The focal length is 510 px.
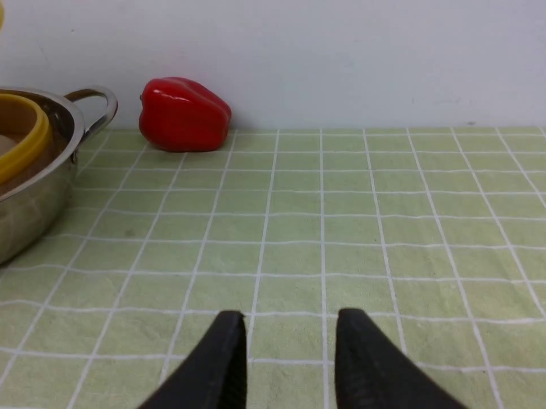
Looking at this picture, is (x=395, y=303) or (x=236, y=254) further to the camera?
(x=236, y=254)

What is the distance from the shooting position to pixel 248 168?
0.522m

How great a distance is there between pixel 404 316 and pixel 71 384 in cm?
21.0

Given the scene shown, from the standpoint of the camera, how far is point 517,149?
52.1cm

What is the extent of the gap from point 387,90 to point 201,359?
20.36 inches

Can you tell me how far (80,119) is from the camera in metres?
0.442

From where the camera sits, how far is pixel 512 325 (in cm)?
32.5

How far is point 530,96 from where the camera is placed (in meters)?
0.549

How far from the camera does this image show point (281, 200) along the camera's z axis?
0.465 metres

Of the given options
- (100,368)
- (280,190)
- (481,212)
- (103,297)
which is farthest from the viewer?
(280,190)

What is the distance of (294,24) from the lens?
528 millimetres

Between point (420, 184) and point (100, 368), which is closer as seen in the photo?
point (100, 368)

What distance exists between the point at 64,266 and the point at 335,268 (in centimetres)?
20.9

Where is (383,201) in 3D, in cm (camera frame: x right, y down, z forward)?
(9.7, -0.2, 45.3)

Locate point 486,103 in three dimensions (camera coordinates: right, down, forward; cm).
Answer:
(22.9, -10.8, 55.8)

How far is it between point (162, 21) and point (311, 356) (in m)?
0.386

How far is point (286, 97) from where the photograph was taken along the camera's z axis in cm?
57.6

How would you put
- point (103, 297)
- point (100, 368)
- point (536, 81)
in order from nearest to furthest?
1. point (100, 368)
2. point (103, 297)
3. point (536, 81)

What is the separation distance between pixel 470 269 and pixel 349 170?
0.169 m

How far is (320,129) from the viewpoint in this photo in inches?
23.20

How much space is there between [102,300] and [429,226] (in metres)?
0.259

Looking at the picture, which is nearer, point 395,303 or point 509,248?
point 395,303

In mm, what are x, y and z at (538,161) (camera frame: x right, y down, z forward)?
(256, -42, 501)
